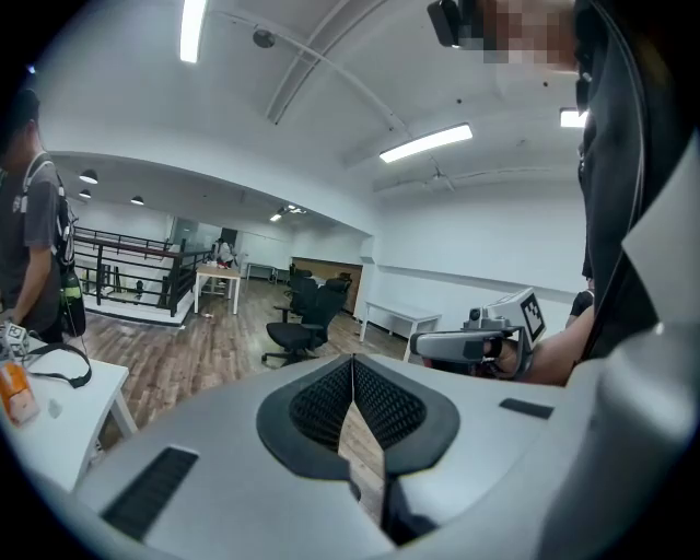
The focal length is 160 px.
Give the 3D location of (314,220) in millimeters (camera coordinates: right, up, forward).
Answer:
(-1292, 2065, 5842)

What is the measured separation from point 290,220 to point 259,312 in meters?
3.728

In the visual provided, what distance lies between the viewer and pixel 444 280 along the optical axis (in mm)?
2697

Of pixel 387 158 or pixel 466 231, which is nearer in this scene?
pixel 387 158

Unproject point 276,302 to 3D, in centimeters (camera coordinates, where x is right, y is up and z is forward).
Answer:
(-196.0, -70.7, 416.3)

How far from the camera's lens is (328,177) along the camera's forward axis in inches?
112.37

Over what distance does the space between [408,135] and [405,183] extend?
1283 millimetres

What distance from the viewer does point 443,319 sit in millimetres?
2608

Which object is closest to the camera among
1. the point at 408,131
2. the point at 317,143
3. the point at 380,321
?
the point at 408,131

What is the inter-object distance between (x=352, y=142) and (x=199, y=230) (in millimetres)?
6196

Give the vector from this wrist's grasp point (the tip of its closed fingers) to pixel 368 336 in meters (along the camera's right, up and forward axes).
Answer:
(0.357, -1.132, 2.997)

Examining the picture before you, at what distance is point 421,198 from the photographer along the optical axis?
306.4 centimetres

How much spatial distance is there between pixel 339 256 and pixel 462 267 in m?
3.371

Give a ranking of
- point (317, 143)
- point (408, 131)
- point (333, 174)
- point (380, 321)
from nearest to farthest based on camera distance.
point (408, 131) < point (317, 143) < point (333, 174) < point (380, 321)

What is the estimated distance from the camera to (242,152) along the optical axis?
184.6 centimetres

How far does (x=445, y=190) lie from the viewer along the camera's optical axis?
267.7 centimetres

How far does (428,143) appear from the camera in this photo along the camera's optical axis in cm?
147.3

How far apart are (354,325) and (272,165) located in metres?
3.487

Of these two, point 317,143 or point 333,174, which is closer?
point 317,143

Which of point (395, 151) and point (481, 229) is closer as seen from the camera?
point (395, 151)

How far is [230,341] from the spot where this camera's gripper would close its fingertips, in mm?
2422

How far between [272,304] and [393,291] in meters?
2.917

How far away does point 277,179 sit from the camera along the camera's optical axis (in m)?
2.270

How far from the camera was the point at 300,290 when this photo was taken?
2729 mm

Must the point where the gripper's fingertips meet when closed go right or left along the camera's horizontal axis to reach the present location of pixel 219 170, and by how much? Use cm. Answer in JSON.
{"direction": "left", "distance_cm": 182.4}

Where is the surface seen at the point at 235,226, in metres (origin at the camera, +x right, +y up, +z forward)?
(-3.930, 1.703, 4.914)

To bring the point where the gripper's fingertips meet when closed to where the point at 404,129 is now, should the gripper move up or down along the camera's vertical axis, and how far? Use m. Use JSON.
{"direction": "up", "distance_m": 1.887}
